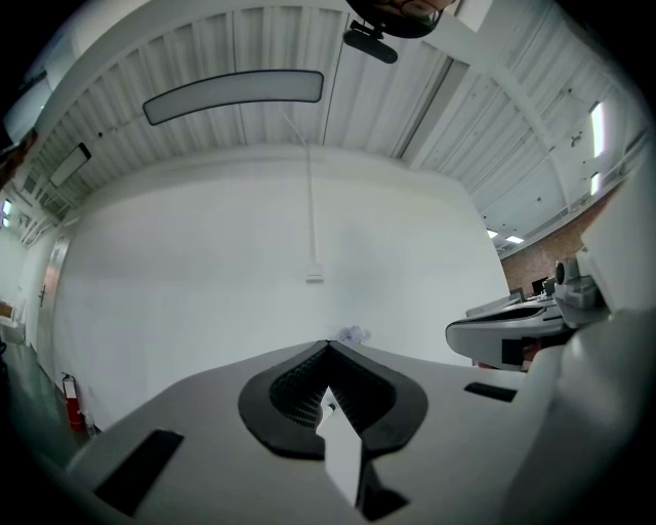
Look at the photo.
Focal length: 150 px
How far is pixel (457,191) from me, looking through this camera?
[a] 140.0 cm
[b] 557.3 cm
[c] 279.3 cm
a
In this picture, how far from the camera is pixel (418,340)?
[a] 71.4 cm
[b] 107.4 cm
a
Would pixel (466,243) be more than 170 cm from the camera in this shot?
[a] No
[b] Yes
a
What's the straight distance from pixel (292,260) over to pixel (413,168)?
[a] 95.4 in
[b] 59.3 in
b
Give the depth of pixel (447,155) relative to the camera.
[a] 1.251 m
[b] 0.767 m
a
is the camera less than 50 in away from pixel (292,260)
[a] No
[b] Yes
b
